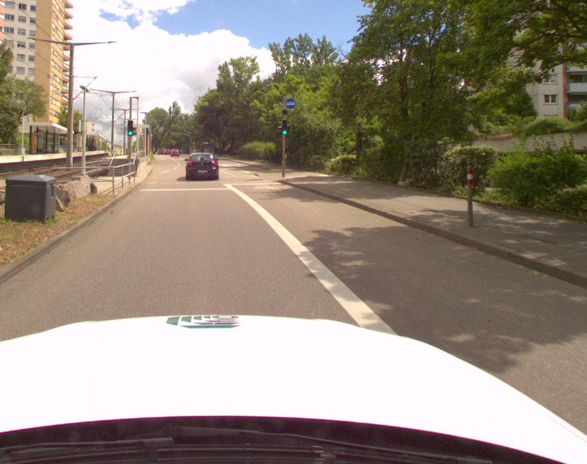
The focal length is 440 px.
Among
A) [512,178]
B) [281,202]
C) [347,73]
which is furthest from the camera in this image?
[347,73]

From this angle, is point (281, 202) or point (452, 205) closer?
point (452, 205)

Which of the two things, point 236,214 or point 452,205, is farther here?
point 452,205

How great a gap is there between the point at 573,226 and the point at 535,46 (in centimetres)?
324

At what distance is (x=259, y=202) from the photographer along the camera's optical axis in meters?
13.0

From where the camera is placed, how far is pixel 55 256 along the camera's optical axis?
236 inches

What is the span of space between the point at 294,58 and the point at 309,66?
2835 millimetres

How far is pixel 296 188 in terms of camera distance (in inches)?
693

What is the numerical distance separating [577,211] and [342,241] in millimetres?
5216

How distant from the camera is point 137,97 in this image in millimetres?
26136

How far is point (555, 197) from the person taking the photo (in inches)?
410

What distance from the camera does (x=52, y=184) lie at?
25.6 feet

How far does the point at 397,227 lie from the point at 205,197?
6.83 meters

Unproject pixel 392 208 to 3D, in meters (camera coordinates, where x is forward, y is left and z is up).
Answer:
(11.10, -2.17, 0.59)

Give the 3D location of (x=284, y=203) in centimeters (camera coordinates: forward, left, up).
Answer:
(1275, 32, 79)

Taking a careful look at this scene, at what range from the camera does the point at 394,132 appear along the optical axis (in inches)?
722

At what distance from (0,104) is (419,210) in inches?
2000

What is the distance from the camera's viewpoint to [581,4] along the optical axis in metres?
7.85

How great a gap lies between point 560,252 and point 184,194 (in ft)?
35.6

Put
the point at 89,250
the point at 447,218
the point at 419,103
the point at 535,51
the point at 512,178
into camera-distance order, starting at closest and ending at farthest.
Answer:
the point at 89,250
the point at 535,51
the point at 447,218
the point at 512,178
the point at 419,103

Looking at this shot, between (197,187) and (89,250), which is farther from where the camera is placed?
(197,187)

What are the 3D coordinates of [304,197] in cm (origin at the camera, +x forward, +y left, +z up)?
(1447, -24, 110)

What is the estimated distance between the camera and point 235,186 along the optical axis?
18.5 m
